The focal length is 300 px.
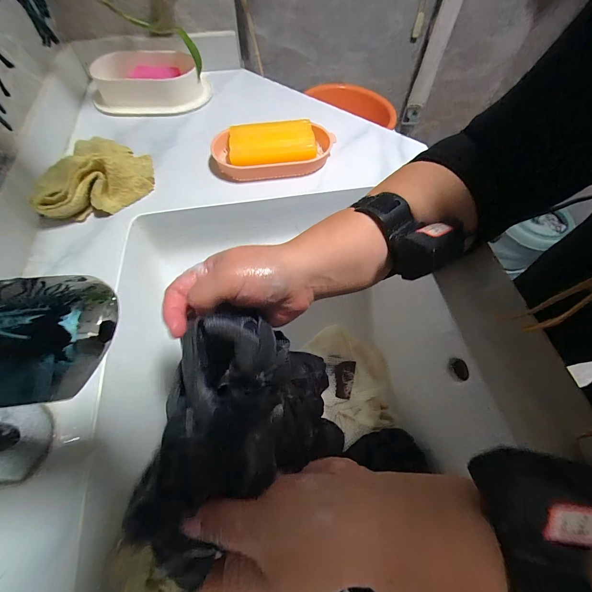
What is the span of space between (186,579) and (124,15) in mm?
646

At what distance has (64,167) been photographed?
0.33 m

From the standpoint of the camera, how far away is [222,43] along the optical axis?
48.0 centimetres

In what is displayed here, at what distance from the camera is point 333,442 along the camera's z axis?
322 mm

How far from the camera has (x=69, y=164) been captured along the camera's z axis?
1.068ft

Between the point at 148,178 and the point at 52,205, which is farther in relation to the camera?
the point at 148,178

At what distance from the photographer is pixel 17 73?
1.139 ft

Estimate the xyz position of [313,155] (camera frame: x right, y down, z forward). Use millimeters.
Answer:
(21, -172, 362)

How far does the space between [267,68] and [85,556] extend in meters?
1.51

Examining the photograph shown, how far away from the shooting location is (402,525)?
0.15m

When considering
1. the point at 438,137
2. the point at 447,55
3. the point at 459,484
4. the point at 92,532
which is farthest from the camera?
the point at 438,137

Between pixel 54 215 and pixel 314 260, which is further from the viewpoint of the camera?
pixel 54 215

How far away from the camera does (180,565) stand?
0.553 feet

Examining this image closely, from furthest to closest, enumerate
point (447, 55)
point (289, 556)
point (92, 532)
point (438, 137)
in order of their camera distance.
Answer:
point (438, 137)
point (447, 55)
point (92, 532)
point (289, 556)

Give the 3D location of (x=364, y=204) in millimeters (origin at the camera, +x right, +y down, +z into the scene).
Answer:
(60, -80, 259)

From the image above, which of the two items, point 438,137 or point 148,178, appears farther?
point 438,137

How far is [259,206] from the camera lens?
360mm

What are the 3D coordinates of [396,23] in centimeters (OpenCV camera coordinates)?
(39.1, -106.3, 115.0)

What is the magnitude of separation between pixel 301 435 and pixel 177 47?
57.7 cm

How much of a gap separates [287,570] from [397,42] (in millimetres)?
1643

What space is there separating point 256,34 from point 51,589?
57.24 inches

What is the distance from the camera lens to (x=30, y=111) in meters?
0.37

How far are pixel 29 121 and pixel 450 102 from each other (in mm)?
1739
